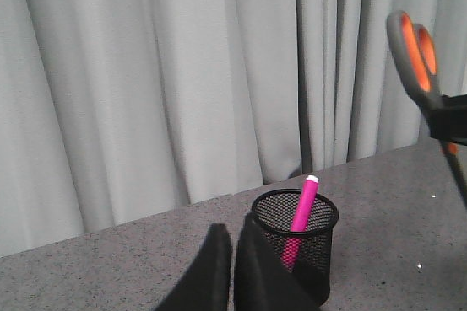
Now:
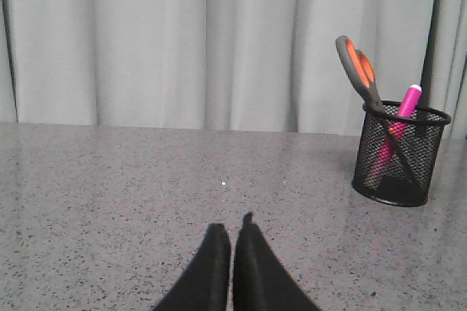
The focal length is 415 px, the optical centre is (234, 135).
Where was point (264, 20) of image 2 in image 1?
[128, 104]
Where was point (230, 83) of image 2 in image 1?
[104, 174]
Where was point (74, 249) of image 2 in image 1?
out of view
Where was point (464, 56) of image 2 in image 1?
[334, 88]
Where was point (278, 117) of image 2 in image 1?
[166, 194]
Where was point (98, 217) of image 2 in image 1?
out of view
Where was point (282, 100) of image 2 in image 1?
[167, 176]
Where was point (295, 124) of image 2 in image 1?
[185, 193]
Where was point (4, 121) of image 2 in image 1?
out of view
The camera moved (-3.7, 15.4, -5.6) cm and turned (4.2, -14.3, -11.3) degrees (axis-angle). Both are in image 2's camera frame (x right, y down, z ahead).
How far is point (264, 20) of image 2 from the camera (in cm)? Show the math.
Same point in image 1: (128, 104)
Lens distortion: small
Without the rotation = (128, 104) rotated by (-4.2, 14.3, 11.3) degrees = (238, 125)
Disparity in y = 125 − 20 = 105 px
Pixels from centre = 125 − 135 = -10 px
Depth = (focal length × move down − pixels from centre × move ahead) ÷ disparity = (415 × 15.4 − (-10) × (-5.6)) ÷ 105 = (6391 − 56) ÷ 105 = 6335 ÷ 105 = 60.3 cm
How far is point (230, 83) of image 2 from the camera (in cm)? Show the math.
Same point in image 1: (104, 174)
Lens distortion: small
Without the rotation = (104, 174) rotated by (-4.2, 14.3, 11.3) degrees = (203, 187)
Disparity in y = 187 − 83 = 104 px
Pixels from centre = 187 − 135 = 52 px
Depth = (focal length × move down − pixels from centre × move ahead) ÷ disparity = (415 × 15.4 − 52 × (-5.6)) ÷ 104 = (6391 − (-291.2)) ÷ 104 = 6682.2 ÷ 104 = 64.3 cm
